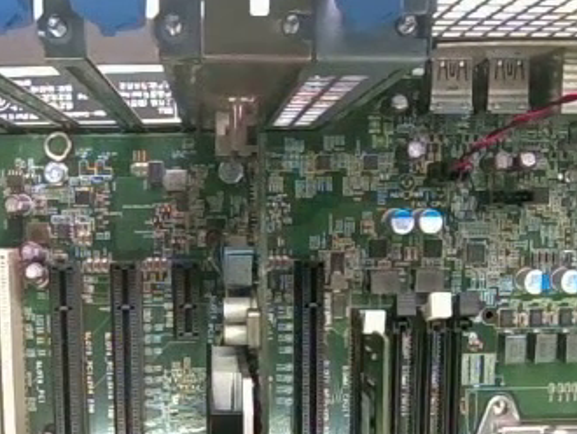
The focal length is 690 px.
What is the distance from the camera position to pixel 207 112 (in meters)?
0.19

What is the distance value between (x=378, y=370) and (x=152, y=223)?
9.1cm

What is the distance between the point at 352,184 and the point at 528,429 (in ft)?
0.34

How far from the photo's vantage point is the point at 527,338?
0.789 feet

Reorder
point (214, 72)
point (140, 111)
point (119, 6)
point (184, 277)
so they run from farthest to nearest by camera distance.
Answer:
point (184, 277)
point (140, 111)
point (214, 72)
point (119, 6)

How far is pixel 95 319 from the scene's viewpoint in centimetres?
22.5

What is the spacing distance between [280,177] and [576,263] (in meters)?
0.10

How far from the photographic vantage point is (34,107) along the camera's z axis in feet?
0.60

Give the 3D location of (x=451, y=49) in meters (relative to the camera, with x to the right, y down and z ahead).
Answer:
(0.046, -0.048, 0.209)

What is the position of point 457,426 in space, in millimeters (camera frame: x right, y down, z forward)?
(58, 73, 239)

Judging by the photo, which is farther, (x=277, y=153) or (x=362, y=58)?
(x=277, y=153)

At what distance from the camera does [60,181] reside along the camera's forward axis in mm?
224

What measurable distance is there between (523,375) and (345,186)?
0.09 meters

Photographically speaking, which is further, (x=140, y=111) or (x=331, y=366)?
(x=331, y=366)

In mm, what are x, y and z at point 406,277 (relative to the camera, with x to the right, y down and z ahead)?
(39, 21, 237)

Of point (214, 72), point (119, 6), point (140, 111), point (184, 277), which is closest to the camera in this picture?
point (119, 6)

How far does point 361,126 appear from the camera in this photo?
23.6 cm

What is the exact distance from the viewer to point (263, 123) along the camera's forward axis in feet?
0.70

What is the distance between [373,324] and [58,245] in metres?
0.11

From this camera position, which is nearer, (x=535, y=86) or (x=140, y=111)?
(x=140, y=111)

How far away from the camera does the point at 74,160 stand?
0.23 meters

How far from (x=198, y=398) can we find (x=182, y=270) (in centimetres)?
4.5

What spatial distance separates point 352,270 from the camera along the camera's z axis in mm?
236
